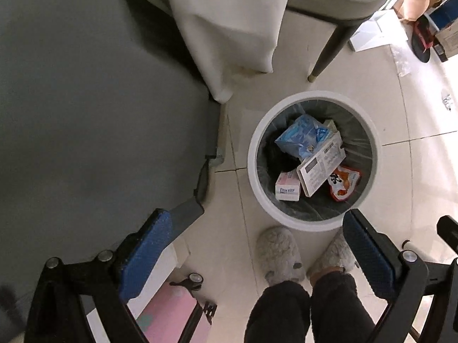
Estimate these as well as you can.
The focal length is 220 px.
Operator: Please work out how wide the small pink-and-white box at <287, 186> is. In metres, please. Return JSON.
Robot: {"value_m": 0.047}
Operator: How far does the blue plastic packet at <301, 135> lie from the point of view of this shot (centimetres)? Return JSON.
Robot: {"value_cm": 42.1}
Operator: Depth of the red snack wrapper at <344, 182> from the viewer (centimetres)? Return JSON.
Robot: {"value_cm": 43.4}
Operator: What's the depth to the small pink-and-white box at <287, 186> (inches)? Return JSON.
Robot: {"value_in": 15.5}
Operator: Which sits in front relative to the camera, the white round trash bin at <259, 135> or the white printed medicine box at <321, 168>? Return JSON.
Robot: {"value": "white round trash bin"}
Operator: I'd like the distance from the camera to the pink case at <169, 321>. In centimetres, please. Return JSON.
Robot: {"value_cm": 38.9}
